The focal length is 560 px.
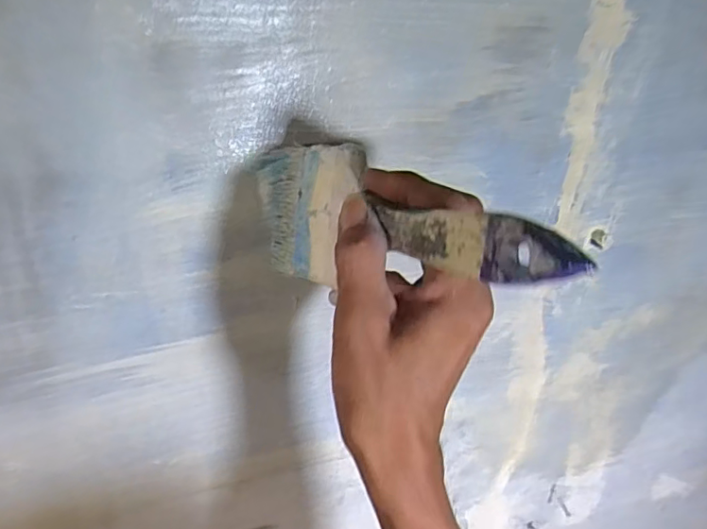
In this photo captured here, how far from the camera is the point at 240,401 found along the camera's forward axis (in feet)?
1.337

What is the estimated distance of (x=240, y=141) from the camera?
1.054ft

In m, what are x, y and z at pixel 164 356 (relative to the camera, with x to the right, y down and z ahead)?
(-0.123, 0.060, 0.367)

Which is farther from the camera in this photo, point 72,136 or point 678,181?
point 678,181

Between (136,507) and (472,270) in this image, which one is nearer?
(472,270)

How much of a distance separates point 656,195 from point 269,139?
34.0cm

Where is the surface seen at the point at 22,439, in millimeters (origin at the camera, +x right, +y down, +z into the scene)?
(-209, 111, 356)

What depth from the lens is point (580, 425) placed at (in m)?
0.607

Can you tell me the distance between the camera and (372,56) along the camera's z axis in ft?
1.066

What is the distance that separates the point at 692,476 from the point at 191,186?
79.5 cm

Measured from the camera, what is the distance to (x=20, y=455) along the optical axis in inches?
14.21

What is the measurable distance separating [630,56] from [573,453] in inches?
16.94

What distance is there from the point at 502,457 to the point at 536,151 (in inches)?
12.92

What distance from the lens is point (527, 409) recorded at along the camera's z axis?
21.90 inches

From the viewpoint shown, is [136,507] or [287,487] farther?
[287,487]

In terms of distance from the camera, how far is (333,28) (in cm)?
30.7

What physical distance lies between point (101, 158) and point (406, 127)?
181 millimetres

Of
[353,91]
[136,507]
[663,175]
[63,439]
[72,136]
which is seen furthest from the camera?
[663,175]

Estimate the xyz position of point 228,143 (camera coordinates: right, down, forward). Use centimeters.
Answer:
(-7.1, -6.9, 31.9)

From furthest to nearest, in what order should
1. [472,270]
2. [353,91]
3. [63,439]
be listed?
[63,439], [353,91], [472,270]

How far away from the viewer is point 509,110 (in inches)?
15.11

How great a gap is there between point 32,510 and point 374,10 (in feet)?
1.279

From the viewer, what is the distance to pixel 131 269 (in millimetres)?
331
